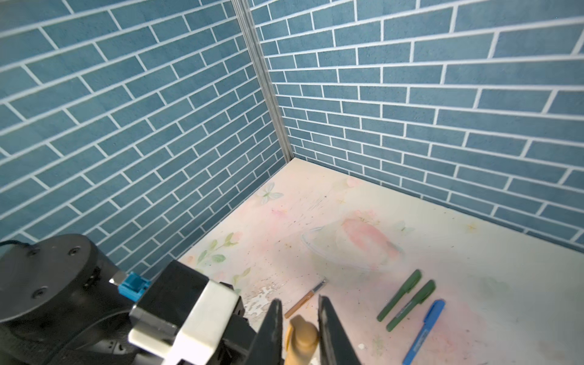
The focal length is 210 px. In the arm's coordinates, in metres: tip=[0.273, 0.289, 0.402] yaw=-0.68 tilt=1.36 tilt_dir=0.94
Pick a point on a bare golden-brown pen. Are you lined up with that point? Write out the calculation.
Bare golden-brown pen: pixel (305, 298)
Spot straight below the gripper: (295, 310)
Error right in the image ≈ -0.072 m, ignoring height (the point only appears right of the landing spot because of the viewpoint)
Error up in the image ≈ 0.182 m
Image right, in the arm's axes = (cos(yaw), sin(yaw)) = (cos(-0.68), sin(-0.68)) = (0.778, -0.629)
Image up, in the arm's axes = (-sin(yaw), cos(yaw)) = (0.629, 0.778)
Move = error right × image right + error up × image up = -0.072 × (0.778, -0.629) + 0.182 × (0.629, 0.778) = (0.058, 0.187) m
New position = tip + move = (0.273, 0.289) + (0.058, 0.187) = (0.331, 0.476) m
Length of the move = √(0.058² + 0.187²) = 0.196 m
Lined up (within 0.02 m)? 0.196 ≥ 0.02, so no
